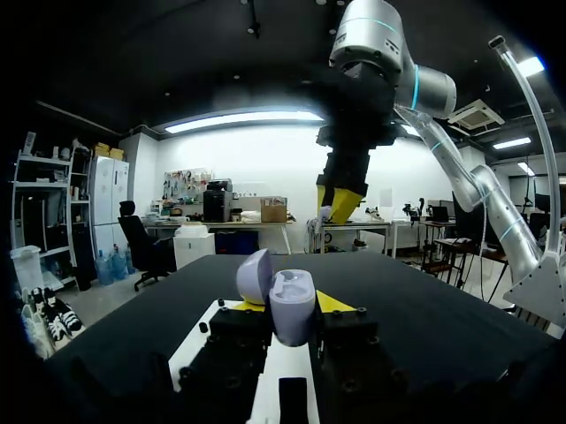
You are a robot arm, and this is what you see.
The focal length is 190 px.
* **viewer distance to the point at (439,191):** 10 feet.
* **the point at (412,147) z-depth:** 10 feet.
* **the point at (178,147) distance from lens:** 10 feet.
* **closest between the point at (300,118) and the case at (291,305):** The case at (291,305).
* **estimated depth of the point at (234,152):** 10 feet.
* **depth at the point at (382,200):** 9 feet.
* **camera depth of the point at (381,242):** 10 feet.
